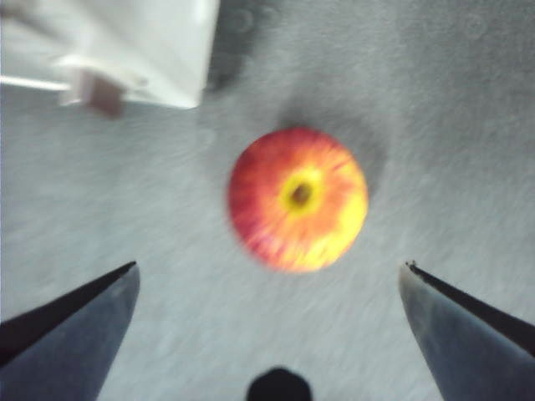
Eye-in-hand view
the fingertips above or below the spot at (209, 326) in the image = above
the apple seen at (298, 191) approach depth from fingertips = 2.3 inches
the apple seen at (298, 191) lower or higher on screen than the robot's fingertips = higher
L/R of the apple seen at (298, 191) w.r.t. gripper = right
